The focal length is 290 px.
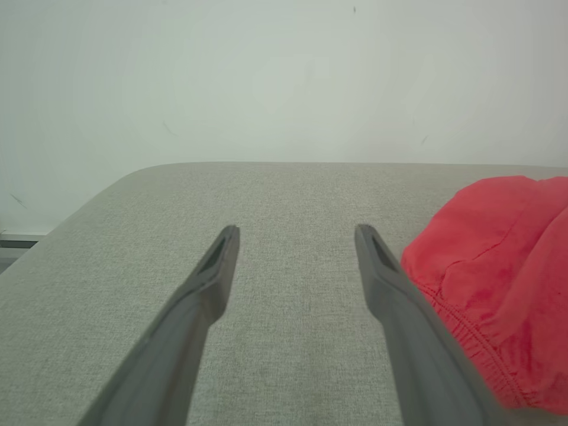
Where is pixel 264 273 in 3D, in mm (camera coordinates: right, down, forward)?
(-18, 56, 266)

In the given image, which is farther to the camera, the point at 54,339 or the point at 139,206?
the point at 139,206

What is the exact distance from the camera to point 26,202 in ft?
2.553

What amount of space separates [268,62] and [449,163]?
1.574 ft

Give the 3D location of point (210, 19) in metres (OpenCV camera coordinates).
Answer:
(-0.143, -0.378, 0.569)

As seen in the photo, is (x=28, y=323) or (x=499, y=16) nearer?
(x=28, y=323)

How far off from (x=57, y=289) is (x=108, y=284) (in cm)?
5.1

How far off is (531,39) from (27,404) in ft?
2.980

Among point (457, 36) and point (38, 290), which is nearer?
point (38, 290)

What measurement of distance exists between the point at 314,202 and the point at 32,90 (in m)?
0.710

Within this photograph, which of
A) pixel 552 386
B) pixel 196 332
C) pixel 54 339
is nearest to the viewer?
pixel 196 332

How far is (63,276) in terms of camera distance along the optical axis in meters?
0.283

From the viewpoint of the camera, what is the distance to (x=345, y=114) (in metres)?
0.643

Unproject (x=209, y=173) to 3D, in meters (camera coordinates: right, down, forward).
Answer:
(-0.119, -0.063, 0.468)

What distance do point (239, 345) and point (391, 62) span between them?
615 millimetres

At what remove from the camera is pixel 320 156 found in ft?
2.269

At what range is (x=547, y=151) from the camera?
25.78 inches

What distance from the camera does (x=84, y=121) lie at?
0.672m

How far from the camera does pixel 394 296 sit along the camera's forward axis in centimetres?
7.7

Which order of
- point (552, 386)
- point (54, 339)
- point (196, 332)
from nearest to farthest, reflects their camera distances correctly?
point (196, 332) → point (552, 386) → point (54, 339)

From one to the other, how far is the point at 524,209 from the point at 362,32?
0.481 metres

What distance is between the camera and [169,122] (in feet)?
2.184

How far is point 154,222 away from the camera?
347 mm
